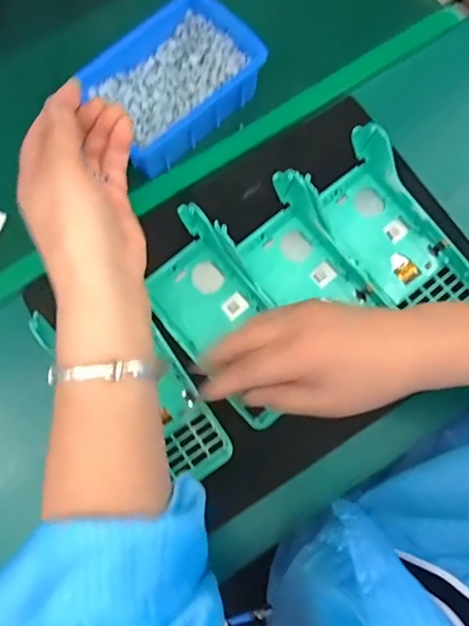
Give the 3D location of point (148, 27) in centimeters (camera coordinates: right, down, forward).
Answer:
(-7.7, -25.3, 43.9)

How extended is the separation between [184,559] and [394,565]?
0.327 ft

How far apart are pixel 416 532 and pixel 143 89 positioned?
15.45 inches

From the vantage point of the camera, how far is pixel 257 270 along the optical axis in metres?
0.428

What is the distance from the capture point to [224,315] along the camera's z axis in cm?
42.7

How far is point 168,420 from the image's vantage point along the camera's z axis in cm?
40.6

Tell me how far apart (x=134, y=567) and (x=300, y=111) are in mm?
410

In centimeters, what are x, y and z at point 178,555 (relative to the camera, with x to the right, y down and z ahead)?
(-2.8, 11.9, 25.2)

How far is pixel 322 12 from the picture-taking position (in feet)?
1.780

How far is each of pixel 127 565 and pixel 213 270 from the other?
253 mm

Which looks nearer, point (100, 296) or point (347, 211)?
point (100, 296)

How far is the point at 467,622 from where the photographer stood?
20.4 cm

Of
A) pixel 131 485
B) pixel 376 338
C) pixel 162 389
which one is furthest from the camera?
pixel 162 389

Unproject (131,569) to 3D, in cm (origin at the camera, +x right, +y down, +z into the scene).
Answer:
(-4.7, 11.7, 23.2)

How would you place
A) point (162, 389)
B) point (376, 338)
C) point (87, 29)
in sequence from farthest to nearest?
point (87, 29) > point (162, 389) > point (376, 338)

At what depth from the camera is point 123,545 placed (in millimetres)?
233

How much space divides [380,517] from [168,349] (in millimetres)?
192

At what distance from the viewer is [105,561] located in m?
0.231

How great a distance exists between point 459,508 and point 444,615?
10.0 centimetres

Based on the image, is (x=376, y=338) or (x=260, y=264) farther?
(x=260, y=264)

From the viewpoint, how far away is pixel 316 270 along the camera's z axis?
44.0 cm

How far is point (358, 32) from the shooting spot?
53.7 centimetres

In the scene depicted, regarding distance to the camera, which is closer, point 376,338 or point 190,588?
point 190,588
